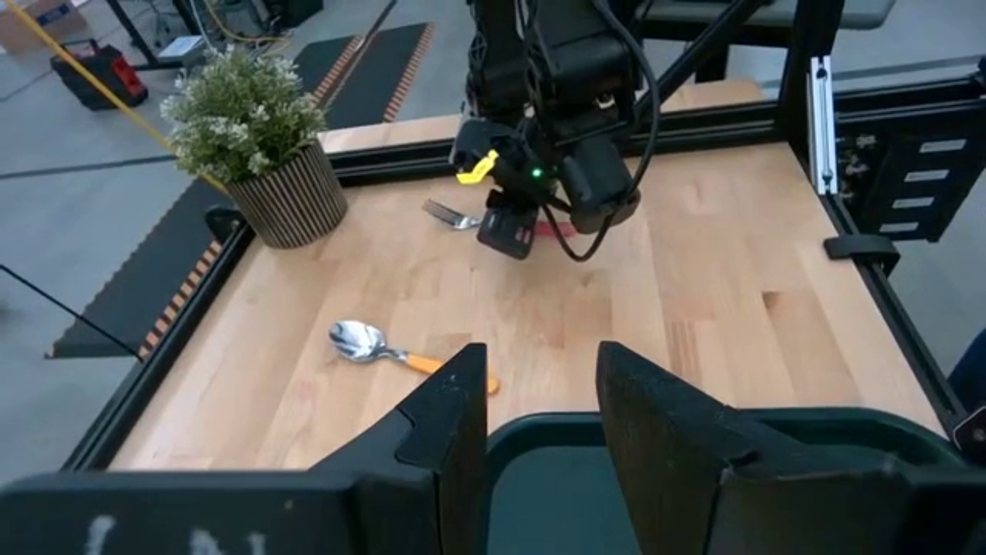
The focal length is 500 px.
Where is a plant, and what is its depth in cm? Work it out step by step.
Pixel: (244, 117)
Edges: (176, 152), (298, 78)
Span in pixels = sqrt((298 - 176)**2 + (152 - 78)**2) = 143 px
Real span ~ 16.3 cm
Distance from the camera = focal length * real span / span in pixels = 500 * 16.3 / 143 = 57.0 cm
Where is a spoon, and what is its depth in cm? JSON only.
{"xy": [358, 338], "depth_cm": 50.8}
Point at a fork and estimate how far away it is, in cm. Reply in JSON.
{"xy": [464, 222], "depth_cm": 63.4}
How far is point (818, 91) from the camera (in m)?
0.55
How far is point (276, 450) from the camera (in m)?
0.46
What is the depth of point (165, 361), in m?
0.55
